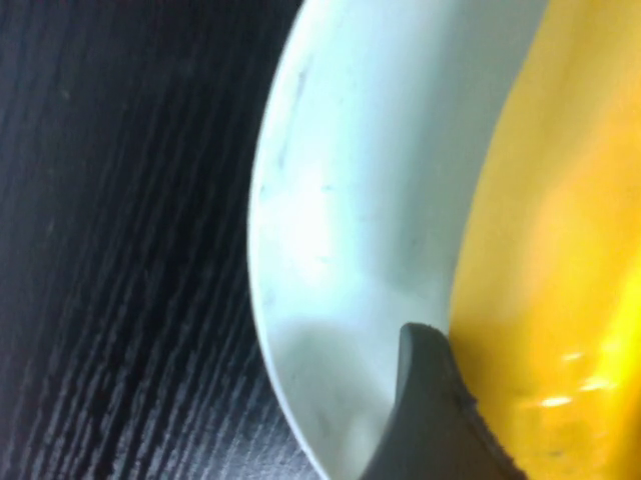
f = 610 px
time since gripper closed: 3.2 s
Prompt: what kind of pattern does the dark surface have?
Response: fine, roughly parallel lines

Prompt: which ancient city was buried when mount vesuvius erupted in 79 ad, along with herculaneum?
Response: pompeii

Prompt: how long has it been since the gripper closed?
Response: 3.2 seconds

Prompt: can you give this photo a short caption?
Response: a shiny yellow-orange object on a pale dish, seen up close.

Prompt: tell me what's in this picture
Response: it's a blurry close-up of a glossy yellow-orange thing on a pale, round-edged dish, with a dark grooved surface on the left and a black gripper tip poking in at the bottom.

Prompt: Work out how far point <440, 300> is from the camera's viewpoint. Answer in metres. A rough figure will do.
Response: About 0.14 m

